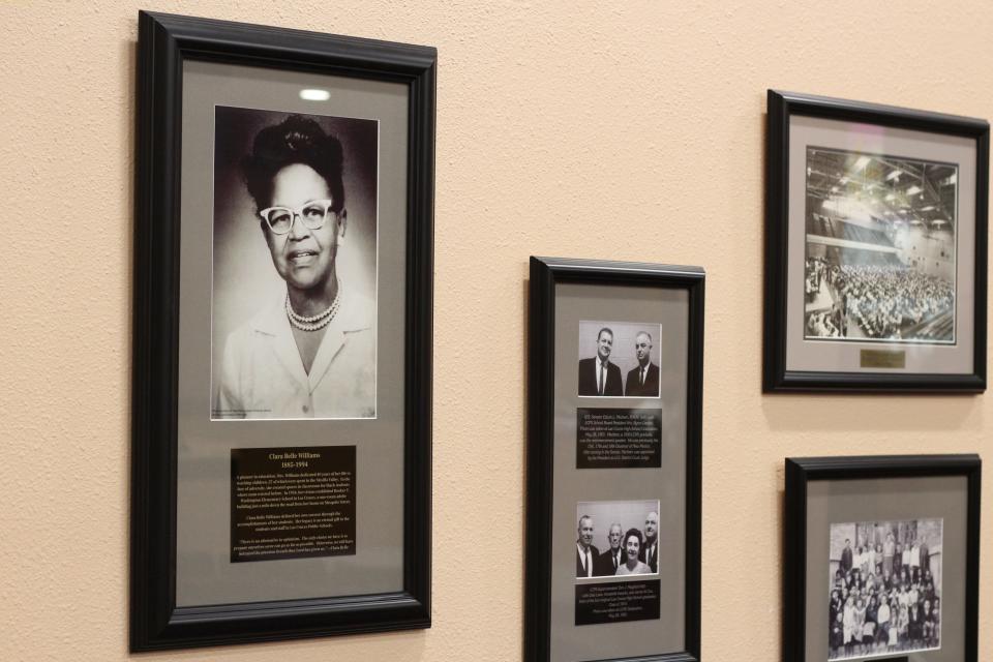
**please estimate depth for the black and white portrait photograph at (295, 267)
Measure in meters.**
1.682 meters or so.

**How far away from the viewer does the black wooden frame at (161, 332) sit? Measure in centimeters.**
The depth is 162.0 centimeters.

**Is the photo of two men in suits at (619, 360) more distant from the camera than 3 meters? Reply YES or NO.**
NO.

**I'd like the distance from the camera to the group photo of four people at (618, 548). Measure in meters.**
It's about 1.827 meters away.

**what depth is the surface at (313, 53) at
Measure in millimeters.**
1680 millimeters, roughly.

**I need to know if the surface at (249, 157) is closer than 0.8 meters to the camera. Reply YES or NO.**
NO.

